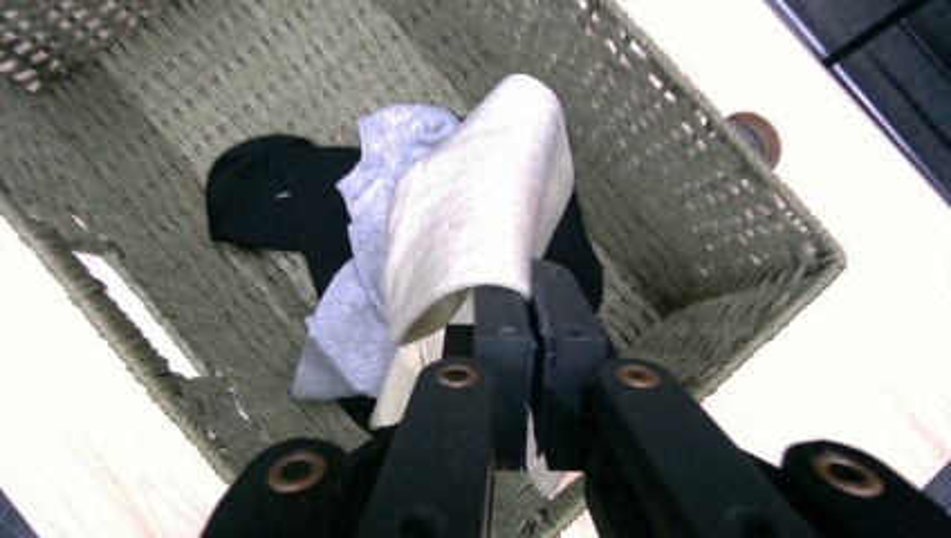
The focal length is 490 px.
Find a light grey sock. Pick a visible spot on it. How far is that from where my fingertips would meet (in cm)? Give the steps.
Where the fingertips would meet: at (513, 297), depth: about 11.2 cm
Light grey sock: at (348, 353), depth: about 28.7 cm
Ahead = object depth - fingertip depth = 28.7 - 11.2 = 17.5 cm
Right of the fingertips: about -8.3 cm
Down from the fingertips: about 4.3 cm
Straight-line distance = sqrt(ahead^2 + right^2 + down^2) = sqrt(17.5^2 + (-8.3)^2 + 4.3^2) = 19.8 cm
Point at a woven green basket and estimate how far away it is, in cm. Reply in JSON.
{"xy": [236, 70], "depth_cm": 32.2}
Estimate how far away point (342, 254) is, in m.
0.30
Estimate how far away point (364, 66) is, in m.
0.33
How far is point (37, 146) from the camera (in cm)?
26.4
